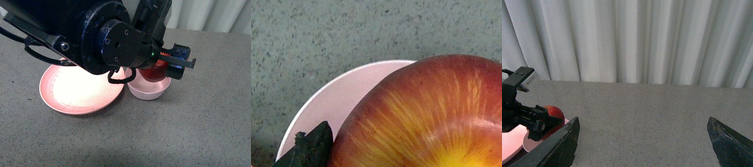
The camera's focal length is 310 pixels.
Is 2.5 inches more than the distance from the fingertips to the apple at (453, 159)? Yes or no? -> yes
